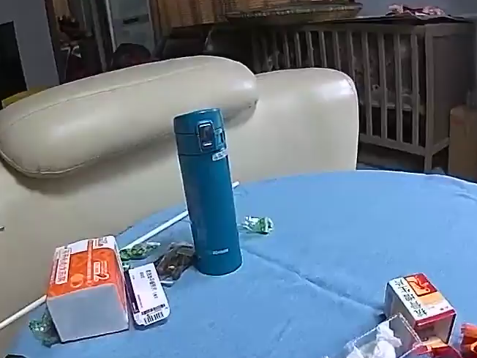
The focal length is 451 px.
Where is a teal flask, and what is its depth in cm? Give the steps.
Pixel: (209, 197)
Opposite edges: (185, 196), (233, 189)
Size in pixels = sqrt((233 - 185)^2 + (196 - 189)^2) = 49 px
True size: about 6.3 cm
Distance from the camera = focal length * true size / size in pixels = 451 * 6.3 / 49 = 58.0 cm
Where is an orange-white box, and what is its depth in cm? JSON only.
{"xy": [86, 288], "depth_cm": 50.0}
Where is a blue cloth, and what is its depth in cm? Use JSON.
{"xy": [302, 241], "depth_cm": 67.9}
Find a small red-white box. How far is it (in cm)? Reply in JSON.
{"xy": [420, 307], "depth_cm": 43.5}
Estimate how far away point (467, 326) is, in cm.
42.0
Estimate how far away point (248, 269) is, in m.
0.63
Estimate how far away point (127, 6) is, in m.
4.29
